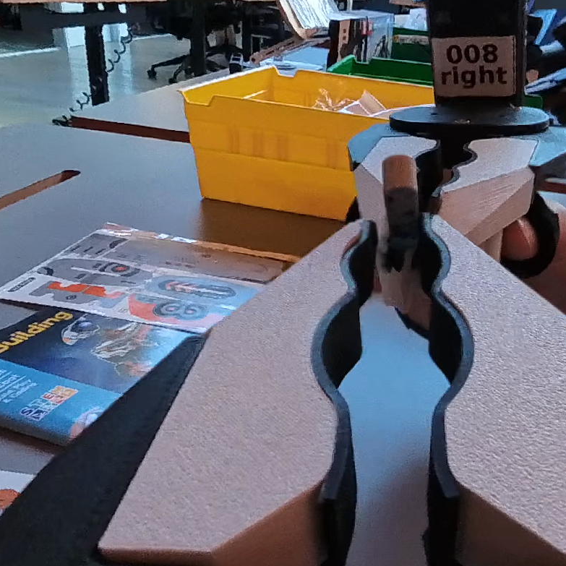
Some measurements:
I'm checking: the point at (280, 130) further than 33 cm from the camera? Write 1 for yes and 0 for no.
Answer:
1
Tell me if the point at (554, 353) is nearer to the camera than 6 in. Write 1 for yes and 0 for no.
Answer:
1
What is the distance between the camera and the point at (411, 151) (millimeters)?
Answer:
Around 215 mm.
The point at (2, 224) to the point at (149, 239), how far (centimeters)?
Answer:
About 11.8 cm apart.
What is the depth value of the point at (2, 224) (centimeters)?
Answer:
Approximately 52.4 cm.
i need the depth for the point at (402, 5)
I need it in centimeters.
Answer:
366.1 cm or so.
